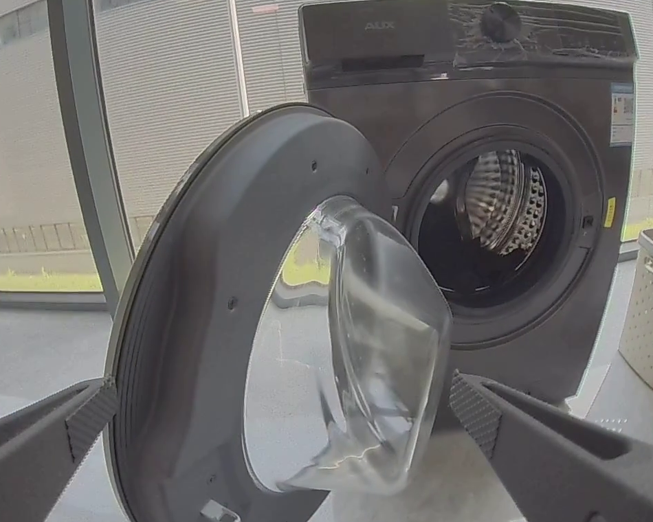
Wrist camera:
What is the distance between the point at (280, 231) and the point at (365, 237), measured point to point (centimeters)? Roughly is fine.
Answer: 11
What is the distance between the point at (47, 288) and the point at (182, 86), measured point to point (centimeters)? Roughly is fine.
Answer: 111
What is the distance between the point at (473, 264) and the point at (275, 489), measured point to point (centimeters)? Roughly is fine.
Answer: 56
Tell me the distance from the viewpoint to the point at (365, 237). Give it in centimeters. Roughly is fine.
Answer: 33
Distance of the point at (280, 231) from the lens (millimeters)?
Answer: 239
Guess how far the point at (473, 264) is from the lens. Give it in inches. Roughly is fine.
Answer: 27
